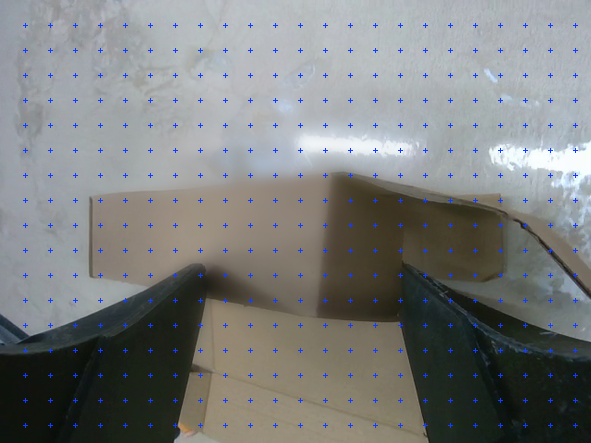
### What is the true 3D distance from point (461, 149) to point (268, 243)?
~122 millimetres

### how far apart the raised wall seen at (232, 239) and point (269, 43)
I'd say 173 millimetres.

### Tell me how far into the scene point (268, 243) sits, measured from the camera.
Estimated at 130 millimetres.

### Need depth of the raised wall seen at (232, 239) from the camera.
Maybe 141 millimetres.

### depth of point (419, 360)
117 millimetres or so.

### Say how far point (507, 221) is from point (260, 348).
I get 190 millimetres.

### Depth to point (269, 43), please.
The camera is 252 millimetres from point (269, 43).

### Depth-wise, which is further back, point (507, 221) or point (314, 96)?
Point (314, 96) is the farther one.

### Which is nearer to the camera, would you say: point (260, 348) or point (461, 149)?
That's point (461, 149).

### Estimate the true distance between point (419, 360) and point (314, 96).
Roughly 177 millimetres in a straight line.

